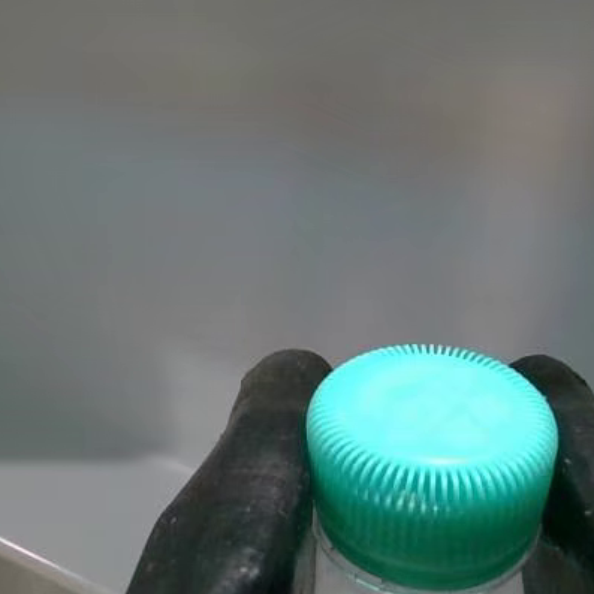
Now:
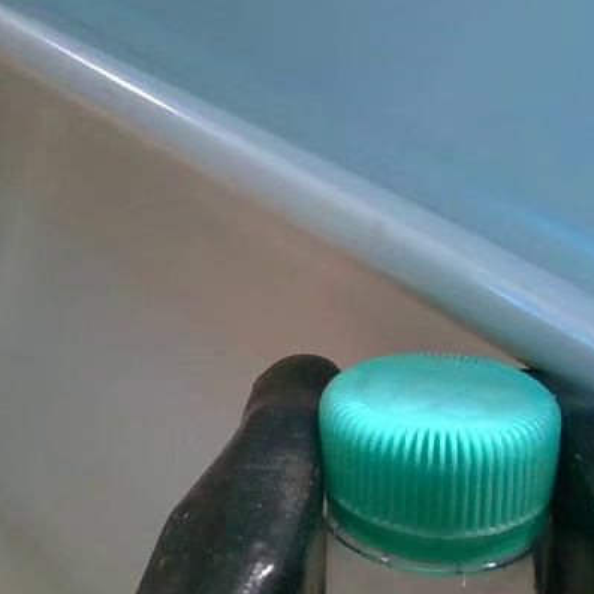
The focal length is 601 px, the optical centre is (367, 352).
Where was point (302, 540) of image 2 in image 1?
on the gripper
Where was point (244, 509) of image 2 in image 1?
on the gripper
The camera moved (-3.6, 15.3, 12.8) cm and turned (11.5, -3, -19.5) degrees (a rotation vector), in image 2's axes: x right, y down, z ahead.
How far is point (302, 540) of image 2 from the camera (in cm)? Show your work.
In image 1: it moves with the camera, so can't triangulate
Estimated depth ≈ 5.9 cm
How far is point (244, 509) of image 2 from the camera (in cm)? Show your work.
In image 1: it moves with the camera, so can't triangulate
Estimated depth ≈ 6.0 cm
